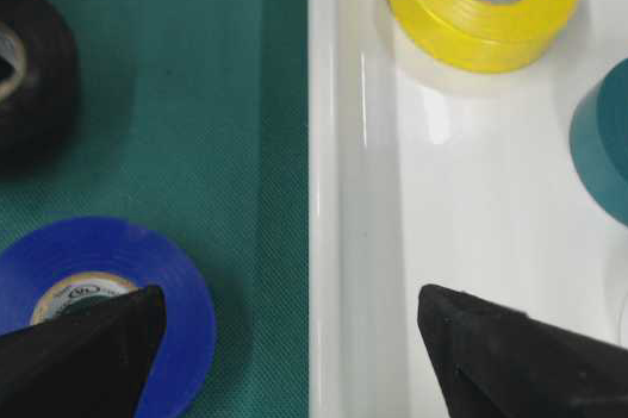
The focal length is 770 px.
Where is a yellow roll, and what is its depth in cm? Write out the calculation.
Pixel: (497, 29)
Opposite edges: (404, 27), (561, 27)
Size in the image = 561 - 404 = 157 px
Actual size ≈ 6.0 cm
Distance = focal length · actual size / size in the image = 770 · 6.0 / 157 = 29.4 cm
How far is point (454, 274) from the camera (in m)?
0.281
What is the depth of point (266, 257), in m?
0.273
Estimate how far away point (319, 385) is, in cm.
21.8
